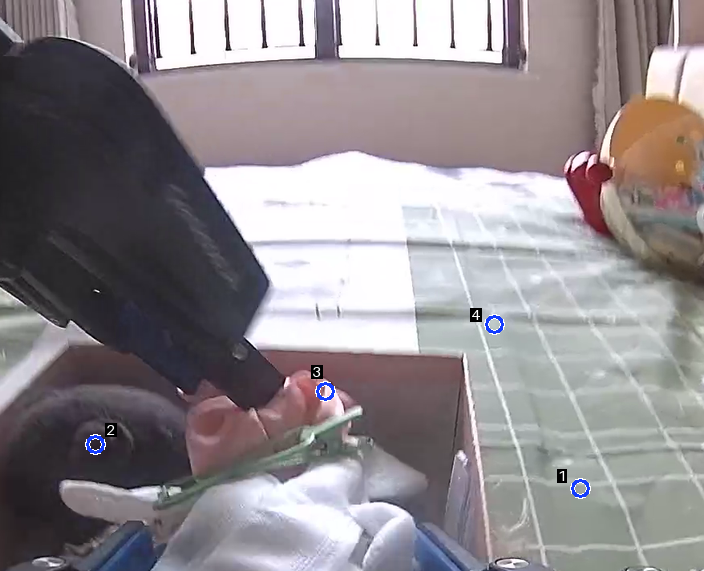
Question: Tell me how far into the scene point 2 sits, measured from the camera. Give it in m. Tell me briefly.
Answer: 0.192m, roughly.

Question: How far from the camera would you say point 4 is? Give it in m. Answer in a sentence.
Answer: That's 0.457m.

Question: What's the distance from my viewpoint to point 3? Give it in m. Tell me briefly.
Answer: Around 0.201m.

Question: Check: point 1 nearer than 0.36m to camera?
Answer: yes

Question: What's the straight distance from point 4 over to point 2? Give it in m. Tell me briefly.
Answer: 0.334m

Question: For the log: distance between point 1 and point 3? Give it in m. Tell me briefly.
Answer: About 0.154m, straight-line.

